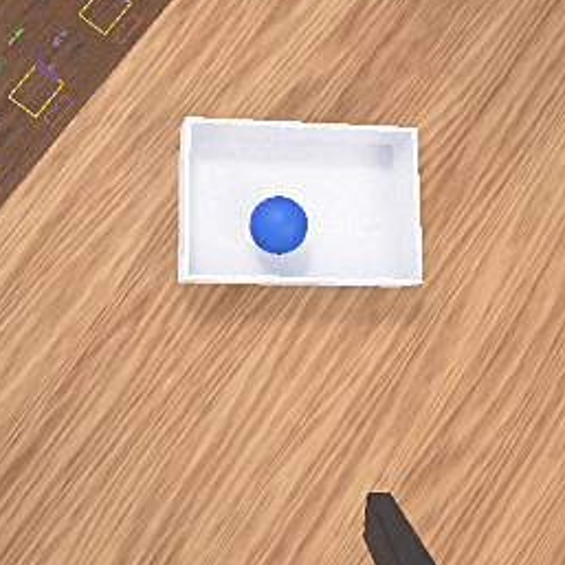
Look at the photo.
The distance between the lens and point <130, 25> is 47.0 inches.
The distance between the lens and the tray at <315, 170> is 19.7 inches.
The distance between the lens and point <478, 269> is 21.0 inches.
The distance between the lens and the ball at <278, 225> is 17.6 inches.
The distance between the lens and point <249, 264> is 19.0 inches.
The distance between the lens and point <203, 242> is 18.6 inches.
